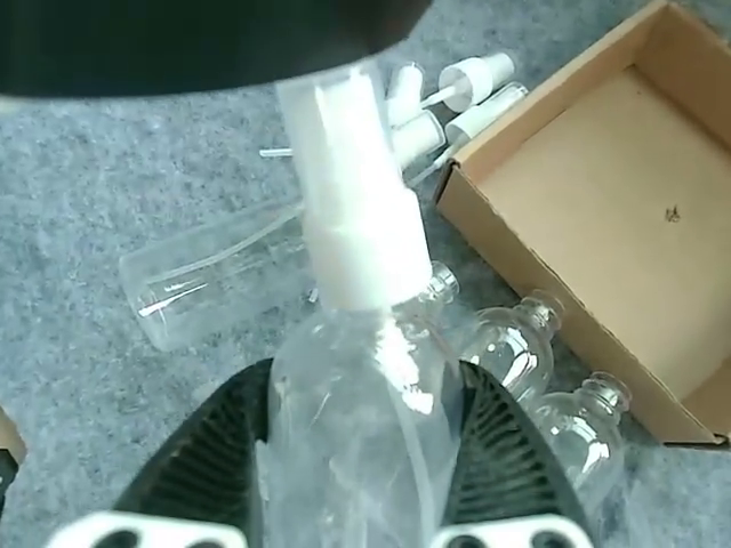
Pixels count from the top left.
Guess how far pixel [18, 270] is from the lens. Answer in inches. 8.7 inches
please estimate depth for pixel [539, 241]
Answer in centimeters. 24.8 centimeters
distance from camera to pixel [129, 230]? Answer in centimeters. 23.3 centimeters
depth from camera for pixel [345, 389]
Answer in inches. 4.1 inches
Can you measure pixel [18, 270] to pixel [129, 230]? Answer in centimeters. 4.7 centimeters
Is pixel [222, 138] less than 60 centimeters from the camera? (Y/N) Y
